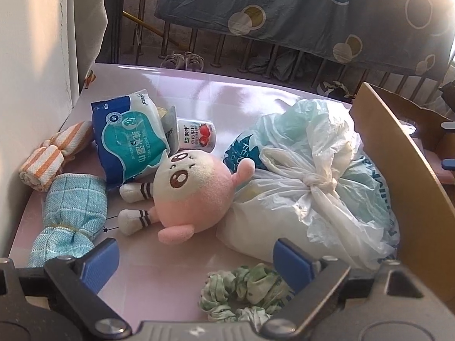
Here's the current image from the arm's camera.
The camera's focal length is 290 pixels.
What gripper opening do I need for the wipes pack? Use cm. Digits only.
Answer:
8.3
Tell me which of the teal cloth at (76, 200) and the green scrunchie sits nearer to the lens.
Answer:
green scrunchie
